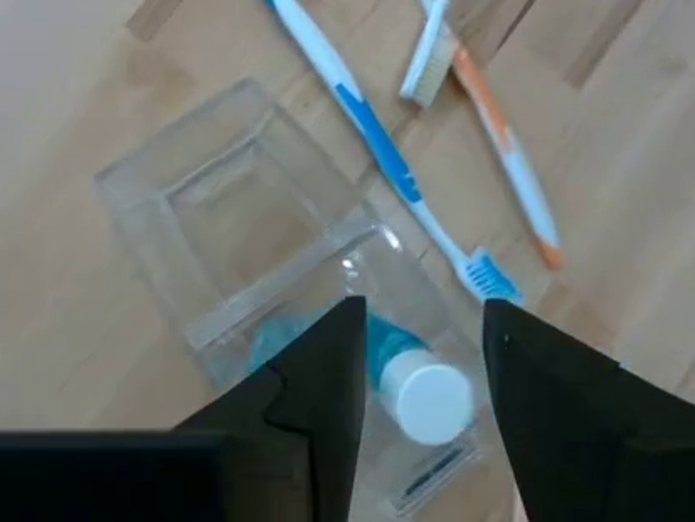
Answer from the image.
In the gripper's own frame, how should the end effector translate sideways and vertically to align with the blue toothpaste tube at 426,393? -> Right 0.1 inches, down 1.6 inches.
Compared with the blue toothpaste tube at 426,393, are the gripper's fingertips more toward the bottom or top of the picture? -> Top.
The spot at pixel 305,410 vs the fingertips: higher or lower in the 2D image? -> Lower.
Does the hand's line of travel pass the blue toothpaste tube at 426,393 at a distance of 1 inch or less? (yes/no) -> No.
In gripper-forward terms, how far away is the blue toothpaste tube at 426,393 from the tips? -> 1.1 inches.
